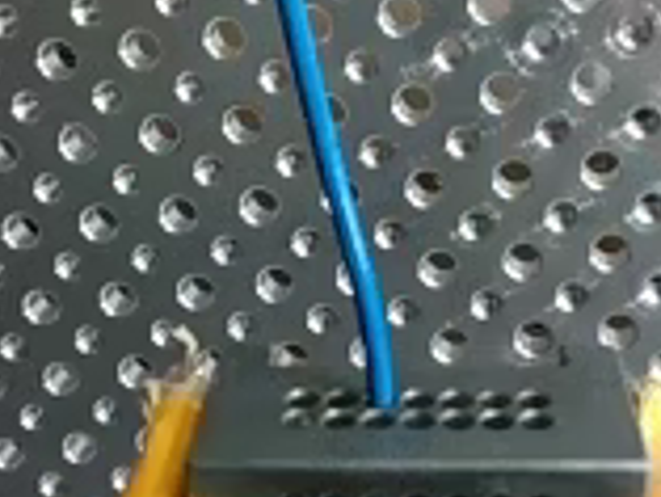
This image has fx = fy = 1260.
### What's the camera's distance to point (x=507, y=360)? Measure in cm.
Roughly 30.2 cm.

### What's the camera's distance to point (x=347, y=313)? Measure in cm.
Roughly 30.5 cm.

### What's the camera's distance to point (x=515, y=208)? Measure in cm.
Roughly 28.8 cm.

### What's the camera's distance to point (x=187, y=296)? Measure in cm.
Roughly 31.3 cm.

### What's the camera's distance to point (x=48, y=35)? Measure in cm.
Roughly 29.3 cm.

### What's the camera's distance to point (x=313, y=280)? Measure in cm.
Roughly 30.4 cm.

